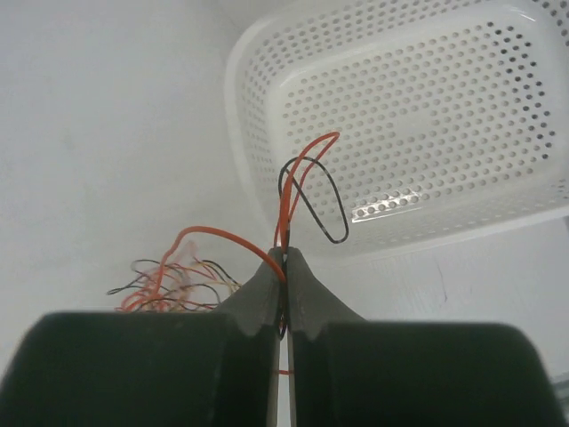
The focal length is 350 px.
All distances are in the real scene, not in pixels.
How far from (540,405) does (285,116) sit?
0.394m

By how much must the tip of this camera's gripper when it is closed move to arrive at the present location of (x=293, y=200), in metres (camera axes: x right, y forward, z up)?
(0.009, 0.241, 0.033)

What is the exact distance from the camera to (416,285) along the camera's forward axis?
0.379 meters

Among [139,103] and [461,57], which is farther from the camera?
[139,103]

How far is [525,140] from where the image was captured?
0.358 m

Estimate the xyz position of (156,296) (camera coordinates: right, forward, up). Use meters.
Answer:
(-0.162, 0.422, -0.101)

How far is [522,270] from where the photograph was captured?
36.6 centimetres

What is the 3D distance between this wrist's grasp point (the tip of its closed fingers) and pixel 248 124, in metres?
0.228

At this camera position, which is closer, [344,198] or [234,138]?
[234,138]

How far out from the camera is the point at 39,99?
46.9 centimetres

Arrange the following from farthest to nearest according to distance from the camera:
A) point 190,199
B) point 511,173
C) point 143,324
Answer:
point 190,199
point 511,173
point 143,324

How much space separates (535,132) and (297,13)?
276 mm

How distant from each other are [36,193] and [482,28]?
58.6cm

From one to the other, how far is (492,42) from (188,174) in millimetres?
379

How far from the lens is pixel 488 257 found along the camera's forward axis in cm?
37.1

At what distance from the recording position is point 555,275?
1.189 ft

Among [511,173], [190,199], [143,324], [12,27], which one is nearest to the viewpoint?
[143,324]

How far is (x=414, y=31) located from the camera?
37.8cm

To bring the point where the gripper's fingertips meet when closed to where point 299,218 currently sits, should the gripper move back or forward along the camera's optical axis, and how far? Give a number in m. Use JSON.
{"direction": "forward", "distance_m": 0.244}

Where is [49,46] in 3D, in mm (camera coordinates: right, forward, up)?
(-331, 473, 232)

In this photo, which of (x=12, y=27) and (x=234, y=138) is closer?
(x=234, y=138)

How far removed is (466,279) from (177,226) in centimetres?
34.5

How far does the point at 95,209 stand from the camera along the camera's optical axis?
0.450 metres

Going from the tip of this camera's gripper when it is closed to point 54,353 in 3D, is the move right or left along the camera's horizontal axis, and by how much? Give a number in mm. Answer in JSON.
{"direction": "left", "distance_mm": 19}

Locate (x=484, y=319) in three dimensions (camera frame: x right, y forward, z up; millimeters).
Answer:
(214, 370, -115)

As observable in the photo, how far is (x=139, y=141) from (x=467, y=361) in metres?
0.482

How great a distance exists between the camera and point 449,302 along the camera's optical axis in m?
0.375
